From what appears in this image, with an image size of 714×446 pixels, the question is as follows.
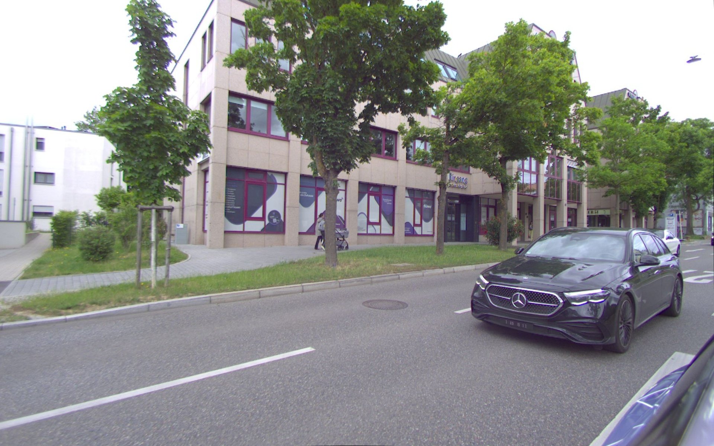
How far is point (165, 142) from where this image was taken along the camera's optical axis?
7.58m

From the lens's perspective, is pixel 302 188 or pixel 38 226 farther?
pixel 38 226

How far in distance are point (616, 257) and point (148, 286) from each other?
8556 mm

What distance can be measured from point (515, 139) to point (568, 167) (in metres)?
14.1

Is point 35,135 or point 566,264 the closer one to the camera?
point 566,264

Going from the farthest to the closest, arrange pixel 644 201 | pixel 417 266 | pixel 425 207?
pixel 644 201, pixel 425 207, pixel 417 266

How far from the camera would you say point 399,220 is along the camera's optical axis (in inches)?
899

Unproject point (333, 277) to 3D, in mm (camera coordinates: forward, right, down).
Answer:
(8687, -432, 1336)

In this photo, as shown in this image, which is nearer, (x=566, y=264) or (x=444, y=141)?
(x=566, y=264)

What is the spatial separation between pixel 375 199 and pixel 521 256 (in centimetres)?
1643

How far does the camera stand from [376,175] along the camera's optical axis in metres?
21.9

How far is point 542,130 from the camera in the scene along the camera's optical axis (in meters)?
18.1

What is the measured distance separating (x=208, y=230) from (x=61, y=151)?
85.4 feet

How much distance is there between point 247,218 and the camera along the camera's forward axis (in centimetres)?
1753

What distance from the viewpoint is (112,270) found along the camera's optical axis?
1057 centimetres

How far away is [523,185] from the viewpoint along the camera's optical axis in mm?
25755

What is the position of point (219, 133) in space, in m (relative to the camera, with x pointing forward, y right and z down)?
(16.40, -5.89, -3.62)

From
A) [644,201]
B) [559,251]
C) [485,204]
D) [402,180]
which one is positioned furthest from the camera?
[644,201]

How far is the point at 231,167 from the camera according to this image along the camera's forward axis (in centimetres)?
1719

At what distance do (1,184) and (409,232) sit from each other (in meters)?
34.2

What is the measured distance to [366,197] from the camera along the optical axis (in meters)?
21.9

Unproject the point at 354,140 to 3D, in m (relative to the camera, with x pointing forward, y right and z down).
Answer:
(10.52, 0.07, -2.15)

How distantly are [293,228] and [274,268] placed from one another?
8484 mm
